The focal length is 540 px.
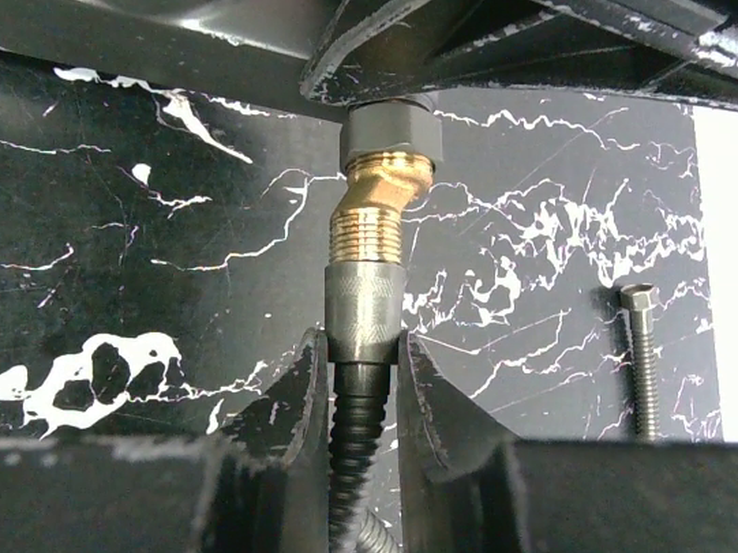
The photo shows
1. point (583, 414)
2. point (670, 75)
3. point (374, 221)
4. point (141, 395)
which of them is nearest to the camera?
point (670, 75)

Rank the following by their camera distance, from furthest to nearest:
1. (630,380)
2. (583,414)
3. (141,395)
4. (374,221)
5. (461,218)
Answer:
(630,380) → (583,414) → (461,218) → (141,395) → (374,221)

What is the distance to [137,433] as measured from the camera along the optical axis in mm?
163

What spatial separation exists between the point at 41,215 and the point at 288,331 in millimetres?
88

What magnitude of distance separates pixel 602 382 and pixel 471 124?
195 millimetres

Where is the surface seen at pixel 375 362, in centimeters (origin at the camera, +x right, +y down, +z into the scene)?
(0.2, 2.1, 13.3)

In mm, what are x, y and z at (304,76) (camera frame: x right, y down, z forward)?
(-17, -53, 142)

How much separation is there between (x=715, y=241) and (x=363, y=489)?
0.496 m

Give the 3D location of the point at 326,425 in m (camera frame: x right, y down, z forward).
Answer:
(-0.007, 0.025, 0.090)

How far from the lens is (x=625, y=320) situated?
1.236ft

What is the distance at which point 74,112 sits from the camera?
0.156 meters

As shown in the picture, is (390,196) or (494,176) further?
(494,176)

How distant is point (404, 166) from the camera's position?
0.471 ft

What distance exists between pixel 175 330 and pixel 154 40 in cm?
8.7

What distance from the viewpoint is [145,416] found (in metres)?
0.165

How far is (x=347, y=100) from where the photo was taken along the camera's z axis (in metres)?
0.147

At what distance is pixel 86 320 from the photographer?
155 millimetres

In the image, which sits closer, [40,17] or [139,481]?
[139,481]

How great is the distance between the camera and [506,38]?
117 mm

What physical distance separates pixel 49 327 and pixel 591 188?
12.68 inches

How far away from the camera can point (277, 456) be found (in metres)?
0.070

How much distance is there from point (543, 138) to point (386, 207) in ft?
0.704

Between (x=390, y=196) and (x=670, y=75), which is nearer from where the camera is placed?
(x=670, y=75)
